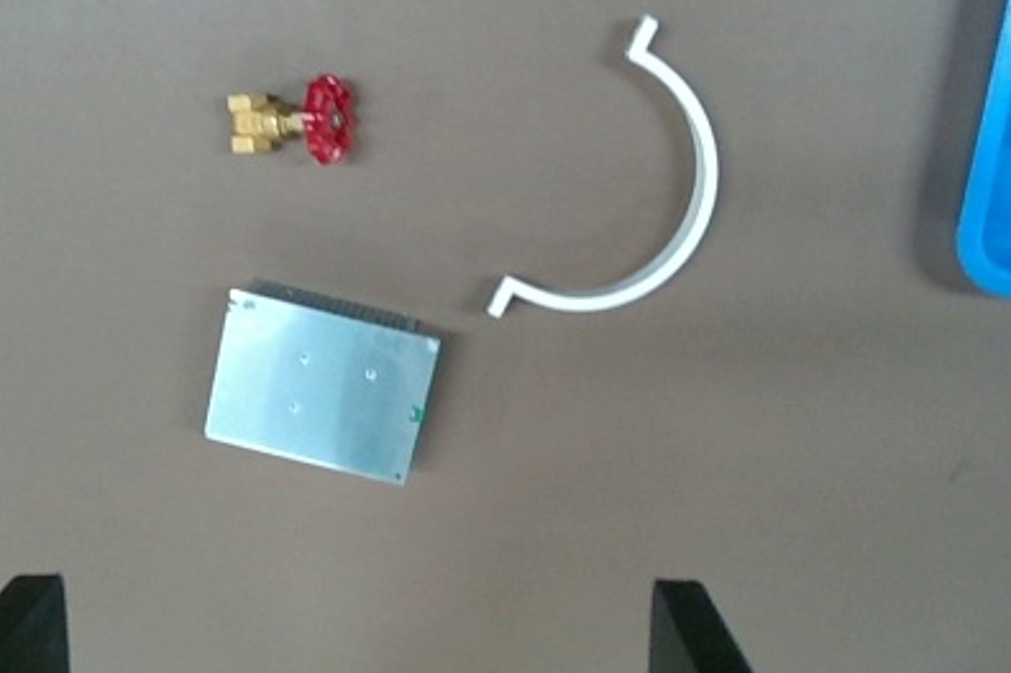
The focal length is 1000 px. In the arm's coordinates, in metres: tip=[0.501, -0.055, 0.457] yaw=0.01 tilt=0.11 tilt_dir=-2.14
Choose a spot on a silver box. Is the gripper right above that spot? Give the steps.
Silver box: pixel (323, 377)
Going straight down, the gripper lands at: (447, 226)
Error right in the image ≈ -0.076 m
Error up in the image ≈ -0.087 m
Image right, in the arm's axes = (cos(yaw), sin(yaw)) = (cos(0.01), sin(0.01)) = (1.000, 0.010)
Image up, in the arm's axes = (-sin(yaw), cos(yaw)) = (-0.010, 1.000)
Move = error right · image right + error up · image up = -0.076 · (1.000, 0.010) + (-0.087) · (-0.010, 1.000) = (-0.075, -0.088) m
Target = tip + move = (0.501, -0.055) + (-0.075, -0.088) = (0.426, -0.143) m
Length of the move = √((-0.075)² + (-0.088)²) = 0.116 m
Lined up (within 0.02 m)? 0.116 ≥ 0.02, so no
